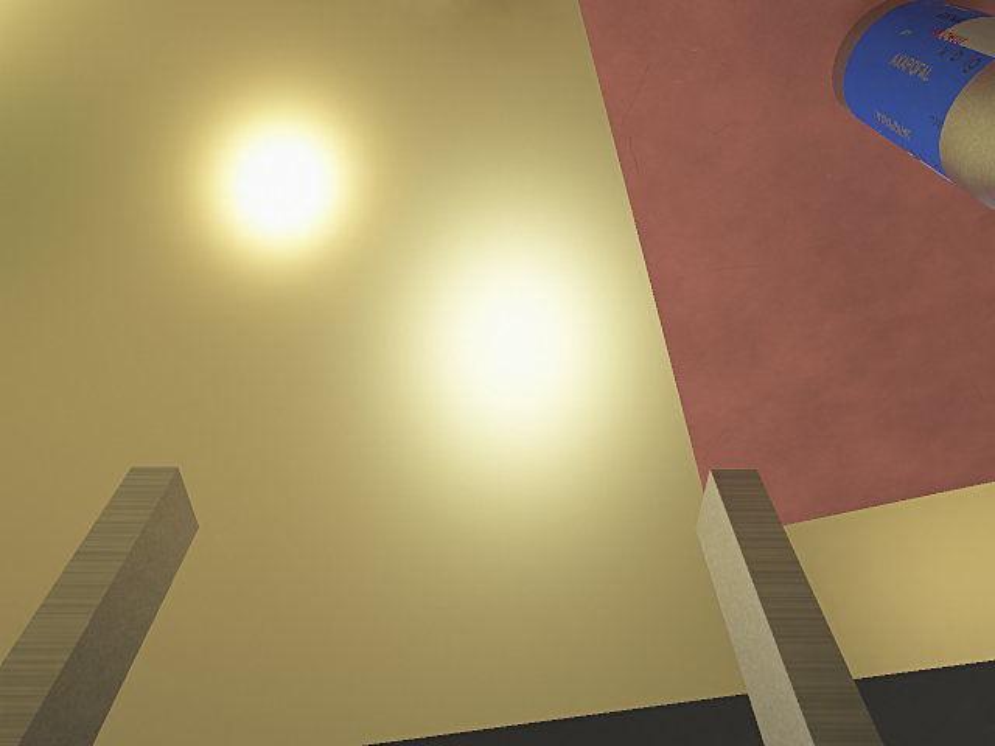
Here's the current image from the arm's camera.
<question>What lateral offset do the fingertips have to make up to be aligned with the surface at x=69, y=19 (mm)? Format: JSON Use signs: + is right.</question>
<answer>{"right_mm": -206}</answer>
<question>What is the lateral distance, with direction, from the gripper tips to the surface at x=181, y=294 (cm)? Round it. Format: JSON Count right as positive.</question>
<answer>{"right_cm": -19}</answer>
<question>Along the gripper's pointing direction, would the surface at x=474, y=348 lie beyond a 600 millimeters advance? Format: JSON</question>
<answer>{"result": false}</answer>
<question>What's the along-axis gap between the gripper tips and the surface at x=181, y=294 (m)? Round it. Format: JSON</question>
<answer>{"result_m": 0.29}</answer>
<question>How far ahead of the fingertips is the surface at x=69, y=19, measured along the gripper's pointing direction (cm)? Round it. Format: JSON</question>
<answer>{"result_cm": 29}</answer>
